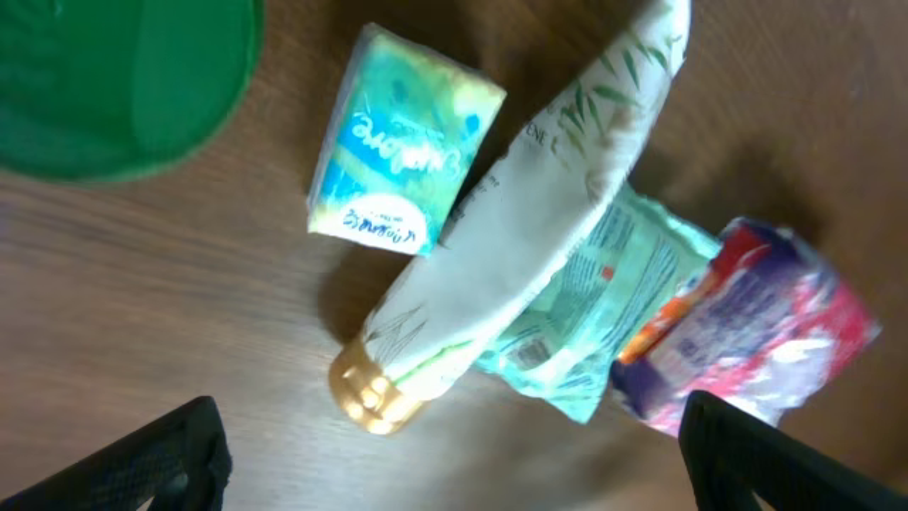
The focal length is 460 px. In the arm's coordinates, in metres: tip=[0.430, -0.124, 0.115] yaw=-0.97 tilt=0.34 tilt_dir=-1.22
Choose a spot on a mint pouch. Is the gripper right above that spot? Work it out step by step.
Mint pouch: pixel (417, 105)
Spot straight below the gripper: (373, 223)
Error right in the image ≈ 0.017 m
Error up in the image ≈ 0.041 m
Image right, in the arm's axes = (cos(yaw), sin(yaw)) = (cos(-0.97), sin(-0.97)) = (0.565, -0.825)
Image up, in the arm's axes = (-sin(yaw), cos(yaw)) = (0.825, 0.565)
Move = error right · image right + error up · image up = 0.017 · (0.565, -0.825) + 0.041 · (0.825, 0.565) = (0.043, 0.009) m
New position = tip + move = (0.430, -0.124) + (0.043, 0.009) = (0.473, -0.115) m
Distance to move = √(0.043² + 0.009²) = 0.044 m
Lined up (within 0.02 m)? 0.044 ≥ 0.02, so no
